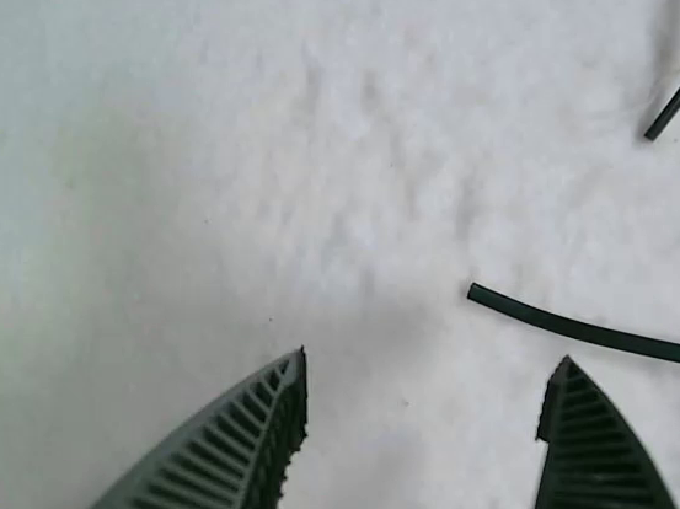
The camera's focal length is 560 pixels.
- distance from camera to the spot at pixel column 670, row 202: 15.2 cm
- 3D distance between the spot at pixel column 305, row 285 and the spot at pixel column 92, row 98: 9.2 cm
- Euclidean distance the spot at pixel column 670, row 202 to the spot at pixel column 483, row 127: 5.3 cm
